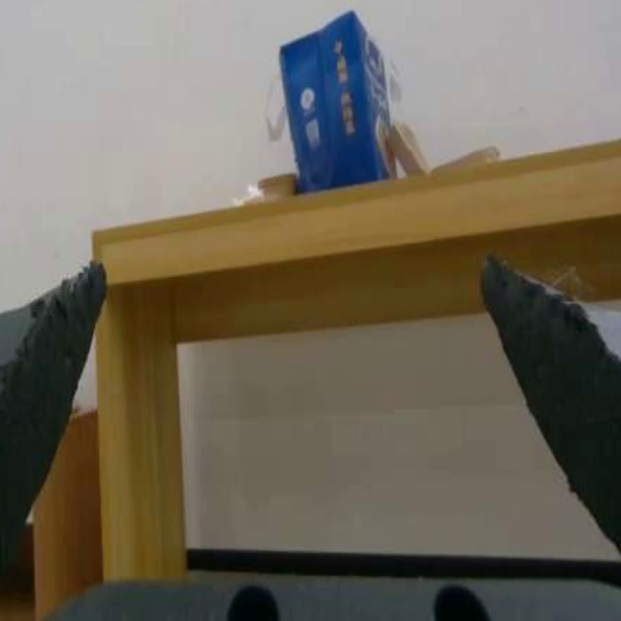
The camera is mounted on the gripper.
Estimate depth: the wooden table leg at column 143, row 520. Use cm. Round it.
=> 119 cm
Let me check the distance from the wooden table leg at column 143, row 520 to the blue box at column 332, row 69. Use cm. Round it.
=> 94 cm
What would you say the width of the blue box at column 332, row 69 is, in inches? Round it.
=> 9 in
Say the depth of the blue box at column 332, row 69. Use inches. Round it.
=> 39 in
